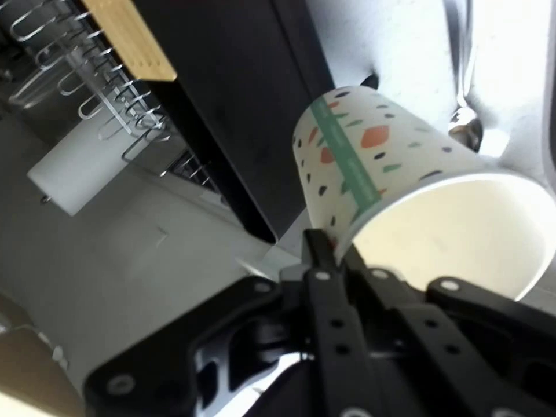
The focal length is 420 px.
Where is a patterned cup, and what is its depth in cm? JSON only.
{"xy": [441, 216], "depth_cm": 19.5}
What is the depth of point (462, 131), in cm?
38.2
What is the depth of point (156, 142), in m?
0.716
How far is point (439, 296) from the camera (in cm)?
11.8
